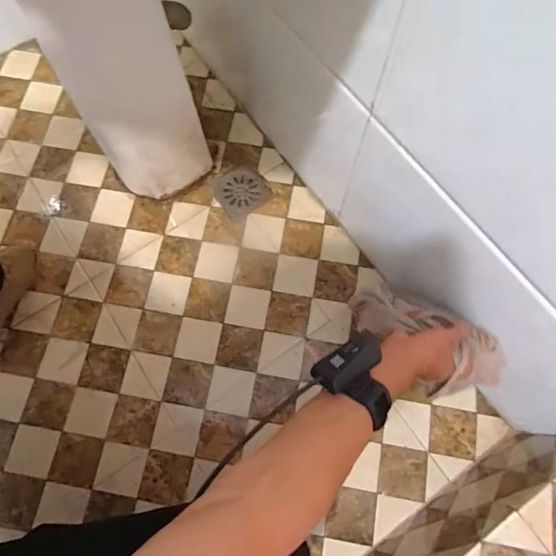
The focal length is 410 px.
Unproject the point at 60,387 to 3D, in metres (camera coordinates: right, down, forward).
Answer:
(-0.358, 0.179, 0.671)

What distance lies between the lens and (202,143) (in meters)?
0.693

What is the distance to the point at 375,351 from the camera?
1.322ft

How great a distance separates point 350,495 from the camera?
2.028 feet

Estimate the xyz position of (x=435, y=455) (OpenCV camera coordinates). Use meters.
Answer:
(0.245, 0.276, 0.634)

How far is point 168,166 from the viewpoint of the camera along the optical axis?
69.1cm

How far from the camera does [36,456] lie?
25.05 inches

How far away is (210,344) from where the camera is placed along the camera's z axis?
68.5cm

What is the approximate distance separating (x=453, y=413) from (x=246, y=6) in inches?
31.88

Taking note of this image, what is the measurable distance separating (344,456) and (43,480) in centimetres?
52.9

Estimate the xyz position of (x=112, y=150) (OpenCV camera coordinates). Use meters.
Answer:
(-0.257, -0.198, 0.635)

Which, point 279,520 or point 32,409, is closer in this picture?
point 279,520

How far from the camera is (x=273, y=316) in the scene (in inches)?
27.70

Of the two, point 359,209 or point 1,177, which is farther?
point 1,177

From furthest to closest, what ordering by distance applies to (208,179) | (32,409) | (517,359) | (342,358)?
(208,179), (32,409), (517,359), (342,358)

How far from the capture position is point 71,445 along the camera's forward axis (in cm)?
64.1

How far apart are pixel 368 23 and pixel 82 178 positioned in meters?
0.610

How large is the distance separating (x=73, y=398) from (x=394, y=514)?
531 millimetres

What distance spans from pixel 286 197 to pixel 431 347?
414 mm

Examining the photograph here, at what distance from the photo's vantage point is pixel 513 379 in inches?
23.93

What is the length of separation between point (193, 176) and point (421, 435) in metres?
0.589

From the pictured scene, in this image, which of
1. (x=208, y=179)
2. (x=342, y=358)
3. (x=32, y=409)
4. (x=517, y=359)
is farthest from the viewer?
(x=208, y=179)

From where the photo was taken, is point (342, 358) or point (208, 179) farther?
point (208, 179)
